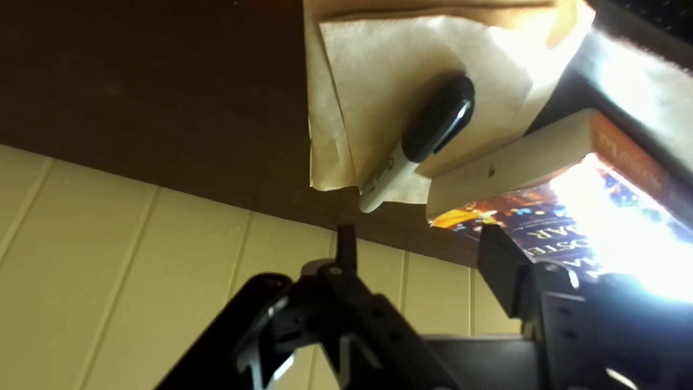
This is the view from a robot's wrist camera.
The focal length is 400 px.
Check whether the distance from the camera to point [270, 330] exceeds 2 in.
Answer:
yes
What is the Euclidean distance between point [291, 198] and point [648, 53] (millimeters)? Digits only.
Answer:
250
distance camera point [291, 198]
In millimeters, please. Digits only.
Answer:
334
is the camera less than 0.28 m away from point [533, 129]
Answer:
yes
